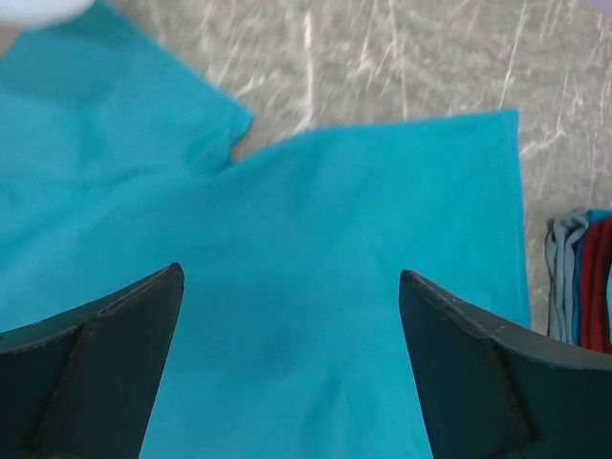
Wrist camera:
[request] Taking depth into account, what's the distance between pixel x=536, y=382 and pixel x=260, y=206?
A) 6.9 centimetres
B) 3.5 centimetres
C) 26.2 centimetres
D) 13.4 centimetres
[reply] C
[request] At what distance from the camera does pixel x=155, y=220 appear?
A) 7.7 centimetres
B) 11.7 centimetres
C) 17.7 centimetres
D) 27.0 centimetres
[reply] D
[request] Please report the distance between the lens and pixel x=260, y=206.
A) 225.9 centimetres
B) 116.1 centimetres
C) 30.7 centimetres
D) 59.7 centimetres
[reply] C
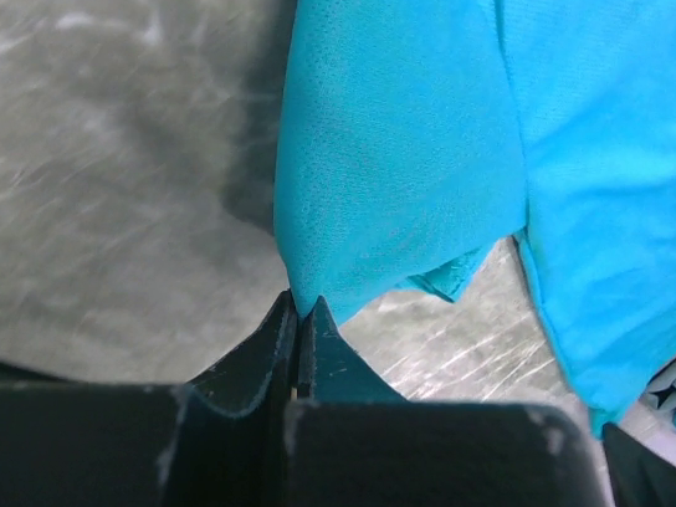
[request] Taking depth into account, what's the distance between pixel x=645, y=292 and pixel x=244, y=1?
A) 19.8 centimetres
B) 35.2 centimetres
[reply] B
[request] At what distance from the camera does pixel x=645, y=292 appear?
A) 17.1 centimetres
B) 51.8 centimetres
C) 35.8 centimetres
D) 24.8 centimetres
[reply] C
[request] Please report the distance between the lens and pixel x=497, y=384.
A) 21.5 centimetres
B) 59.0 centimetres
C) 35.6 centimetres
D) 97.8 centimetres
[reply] C
